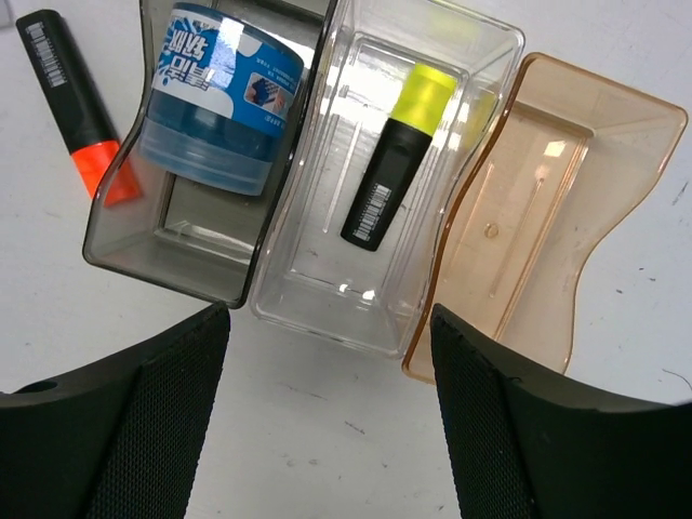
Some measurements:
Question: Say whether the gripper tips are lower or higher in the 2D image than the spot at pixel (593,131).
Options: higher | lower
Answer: lower

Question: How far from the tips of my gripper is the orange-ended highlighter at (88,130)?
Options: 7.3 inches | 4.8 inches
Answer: 7.3 inches

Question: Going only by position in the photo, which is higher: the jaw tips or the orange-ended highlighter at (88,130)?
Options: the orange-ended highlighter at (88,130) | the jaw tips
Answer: the orange-ended highlighter at (88,130)

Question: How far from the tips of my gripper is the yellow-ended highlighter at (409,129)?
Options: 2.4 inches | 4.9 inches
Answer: 4.9 inches

